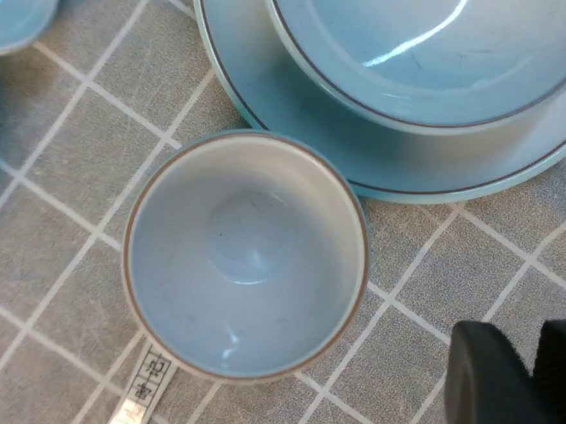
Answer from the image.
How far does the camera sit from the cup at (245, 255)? 23cm.
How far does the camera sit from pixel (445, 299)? 25cm.
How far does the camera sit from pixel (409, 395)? 25cm.
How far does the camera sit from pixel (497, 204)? 25cm.
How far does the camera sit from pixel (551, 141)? 24cm.
